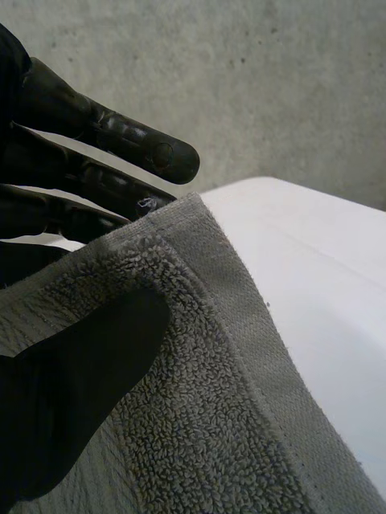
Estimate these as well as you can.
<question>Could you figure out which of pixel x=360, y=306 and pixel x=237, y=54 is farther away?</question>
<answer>pixel x=237, y=54</answer>
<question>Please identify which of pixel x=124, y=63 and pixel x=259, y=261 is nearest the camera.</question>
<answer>pixel x=259, y=261</answer>
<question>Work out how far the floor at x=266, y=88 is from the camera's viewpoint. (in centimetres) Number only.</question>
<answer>60.1</answer>
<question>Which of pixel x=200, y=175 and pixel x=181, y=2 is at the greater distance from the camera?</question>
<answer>pixel x=200, y=175</answer>
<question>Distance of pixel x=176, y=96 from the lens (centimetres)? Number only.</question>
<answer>55.1</answer>
